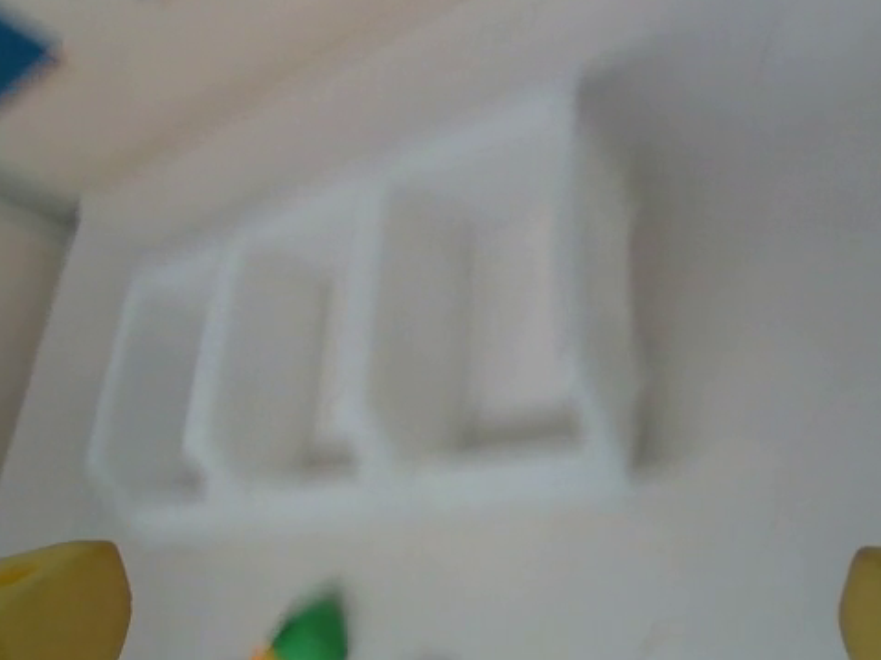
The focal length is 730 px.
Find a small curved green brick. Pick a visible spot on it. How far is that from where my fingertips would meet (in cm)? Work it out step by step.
Where the fingertips would meet: pixel (486, 580), depth ≈ 9.4 cm
Small curved green brick: pixel (309, 644), depth ≈ 37.5 cm
Forward = object depth - fingertip depth = 37.5 - 9.4 = 28.1 cm
Right of the fingertips ≈ -8.8 cm
Down from the fingertips ≈ 13.5 cm
Distance = √(forward² + right² + down²) = √(28.1² + (-8.8)² + 13.5²) = 32.4 cm
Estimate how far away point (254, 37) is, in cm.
63.8
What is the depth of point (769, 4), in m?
0.368
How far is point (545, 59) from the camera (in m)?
0.454
